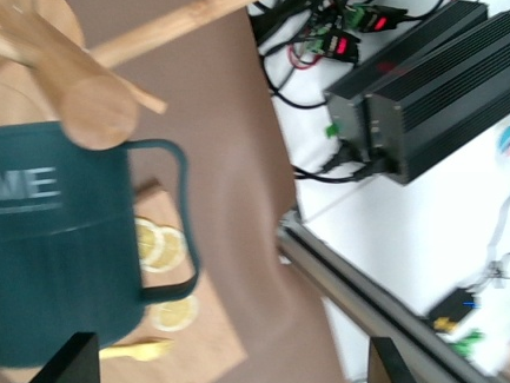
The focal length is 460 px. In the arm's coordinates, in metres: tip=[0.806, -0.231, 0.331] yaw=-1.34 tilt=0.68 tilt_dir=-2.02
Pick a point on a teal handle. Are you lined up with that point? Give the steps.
Teal handle: pixel (156, 295)
Going straight down, the gripper lands at: (58, 119)
Error right in the image ~ -0.006 m (as if seen from straight overhead; perspective puts the point's pixel right of the landing spot)
Error up in the image ~ -0.017 m
Image right, in the arm's axes = (cos(yaw), sin(yaw)) = (cos(-1.34), sin(-1.34)) = (0.229, -0.973)
Image up, in the arm's axes = (-sin(yaw), cos(yaw)) = (0.973, 0.229)
Move = error right * image right + error up * image up = -0.006 * (0.229, -0.973) + (-0.017) * (0.973, 0.229) = (-0.018, 0.002) m
New position = tip + move = (0.806, -0.231) + (-0.018, 0.002) = (0.788, -0.229) m
Distance to move = sqrt((-0.018)**2 + 0.002**2) = 0.018 m
Lined up (within 0.02 m)? 0.018 < 0.02, so yes
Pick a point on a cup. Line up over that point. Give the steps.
Cup: pixel (40, 228)
Going straight down, the gripper lands at: (58, 119)
Error right in the image ~ -0.046 m
Error up in the image ~ 0.040 m (as if seen from straight overhead; perspective puts the point's pixel below the landing spot)
Image right, in the arm's axes = (cos(yaw), sin(yaw)) = (cos(-1.34), sin(-1.34)) = (0.229, -0.973)
Image up, in the arm's axes = (-sin(yaw), cos(yaw)) = (0.973, 0.229)
Move = error right * image right + error up * image up = -0.046 * (0.229, -0.973) + 0.040 * (0.973, 0.229) = (0.028, 0.054) m
New position = tip + move = (0.806, -0.231) + (0.028, 0.054) = (0.834, -0.177) m
Distance to move = sqrt(0.028**2 + 0.054**2) = 0.061 m
Lined up before the move (within 0.02 m)? 0.061 >= 0.02, so no
